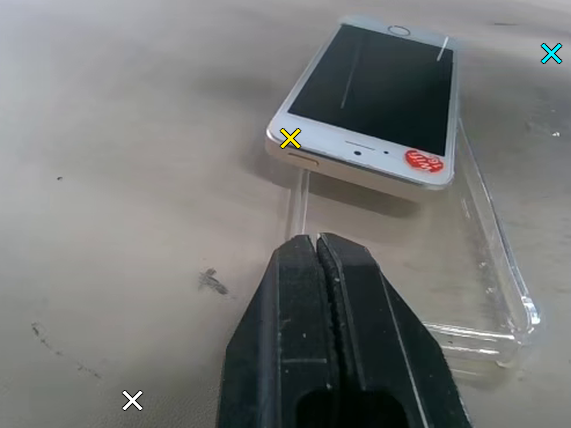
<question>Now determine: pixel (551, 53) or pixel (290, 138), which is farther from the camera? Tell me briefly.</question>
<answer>Pixel (551, 53) is the more distant one.</answer>
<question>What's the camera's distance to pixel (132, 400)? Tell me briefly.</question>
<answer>About 8.2 centimeters.</answer>
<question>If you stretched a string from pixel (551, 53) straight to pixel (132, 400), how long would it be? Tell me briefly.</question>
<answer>It's about 28.6 centimeters.</answer>
